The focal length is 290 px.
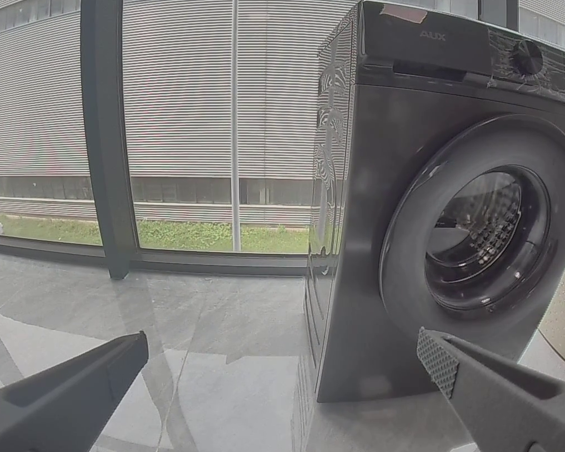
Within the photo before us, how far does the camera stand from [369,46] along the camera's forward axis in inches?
12.90

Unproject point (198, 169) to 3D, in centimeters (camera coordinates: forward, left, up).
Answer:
(106.1, 32.3, 21.4)

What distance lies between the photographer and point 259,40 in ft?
2.850

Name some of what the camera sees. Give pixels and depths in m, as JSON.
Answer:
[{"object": "machine", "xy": [367, 211], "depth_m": 0.440}]

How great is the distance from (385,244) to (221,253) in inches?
35.25

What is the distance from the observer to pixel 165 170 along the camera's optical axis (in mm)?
1059

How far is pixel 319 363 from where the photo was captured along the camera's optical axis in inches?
24.54

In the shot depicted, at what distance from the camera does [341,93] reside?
1.410 ft

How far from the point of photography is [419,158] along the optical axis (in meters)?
0.406

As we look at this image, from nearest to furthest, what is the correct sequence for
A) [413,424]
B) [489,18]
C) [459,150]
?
[459,150] < [413,424] < [489,18]

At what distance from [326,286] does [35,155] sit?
51.88 inches

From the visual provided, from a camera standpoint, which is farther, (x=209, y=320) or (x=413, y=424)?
(x=209, y=320)

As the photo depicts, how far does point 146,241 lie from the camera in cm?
118.6

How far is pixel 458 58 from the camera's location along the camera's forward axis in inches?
13.07

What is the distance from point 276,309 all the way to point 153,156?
73.3cm

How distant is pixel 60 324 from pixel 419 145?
113.3 centimetres

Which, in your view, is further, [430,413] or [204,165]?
[204,165]

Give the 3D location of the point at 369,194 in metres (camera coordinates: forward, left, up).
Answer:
(0.428, -0.132, 0.047)
